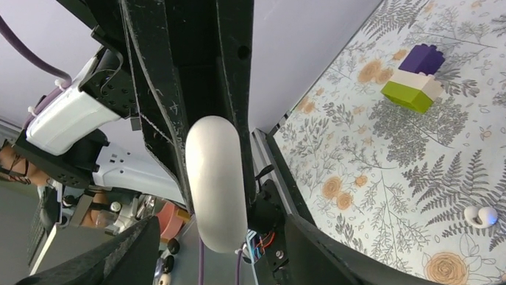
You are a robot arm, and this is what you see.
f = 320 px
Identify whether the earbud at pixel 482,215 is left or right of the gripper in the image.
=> Right.
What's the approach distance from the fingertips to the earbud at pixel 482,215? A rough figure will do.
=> Roughly 9 centimeters.
